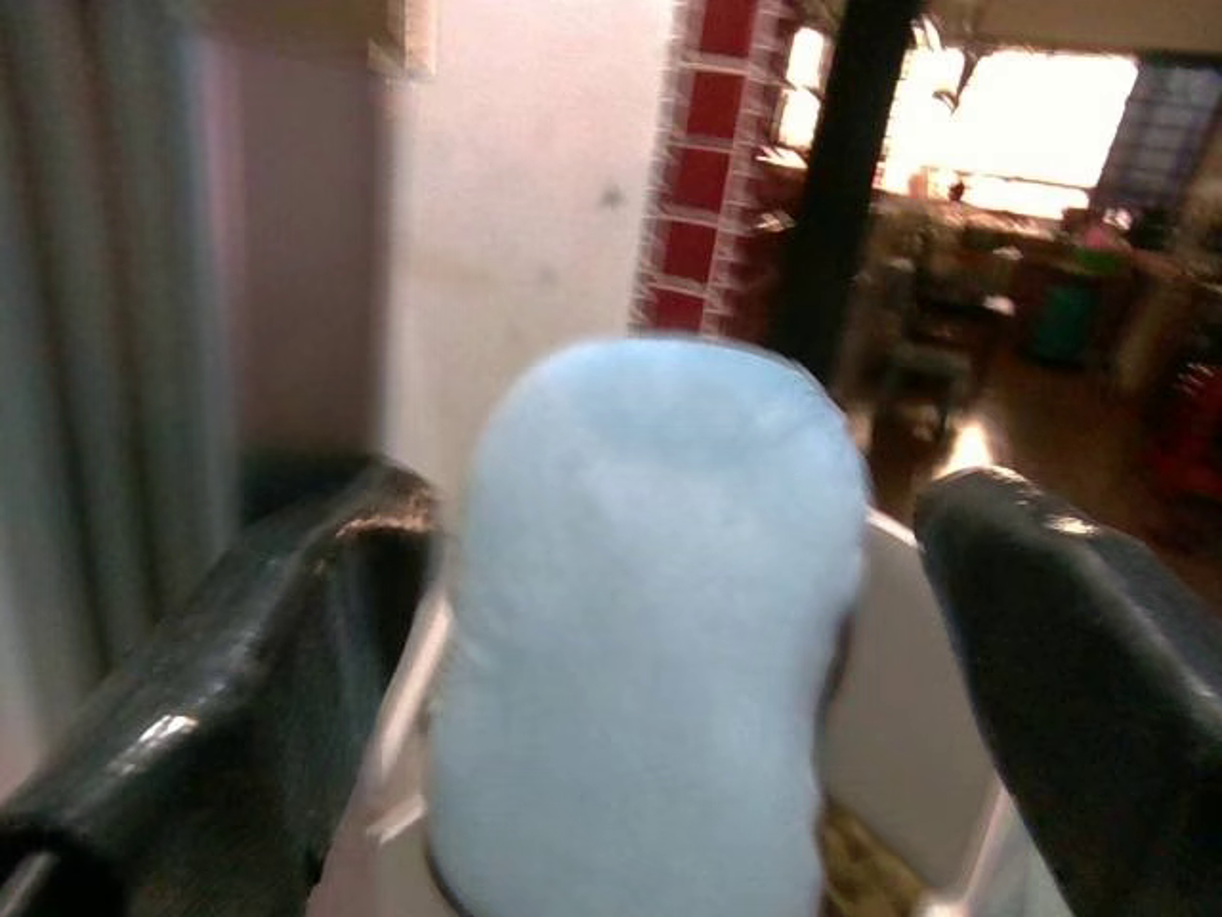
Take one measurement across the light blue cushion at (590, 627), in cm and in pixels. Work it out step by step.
Real size ≈ 24.9 cm
Endpoints: (452, 610), (833, 659)
Size in the image = √((833 − 452)² + (659 − 610)²) = 384 px
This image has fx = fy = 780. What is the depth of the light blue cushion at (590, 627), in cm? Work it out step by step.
Distance = focal length × real size / size in the image = 780 × 24.9 / 384 = 50.6 cm
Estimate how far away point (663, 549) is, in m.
0.463
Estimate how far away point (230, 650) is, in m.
0.060
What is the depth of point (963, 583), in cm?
8.7
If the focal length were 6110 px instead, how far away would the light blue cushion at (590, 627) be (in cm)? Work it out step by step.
Distance = focal length × real size / size in the image = 6110 × 24.9 / 384 = 396.2 cm
